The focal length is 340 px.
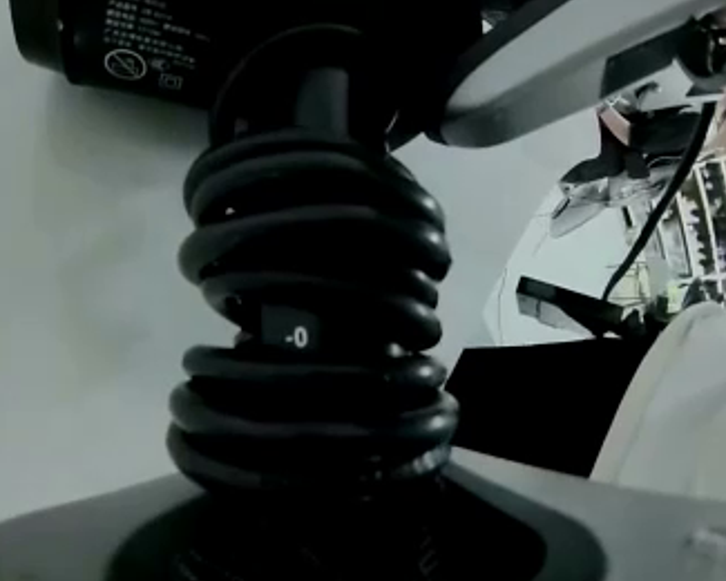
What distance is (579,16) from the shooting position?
0.201 ft

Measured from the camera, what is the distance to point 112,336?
0.360 ft

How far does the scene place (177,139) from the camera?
11.8 cm

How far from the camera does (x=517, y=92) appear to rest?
7.5 cm

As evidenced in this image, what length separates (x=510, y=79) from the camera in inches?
2.90

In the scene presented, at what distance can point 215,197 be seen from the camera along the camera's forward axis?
76 mm
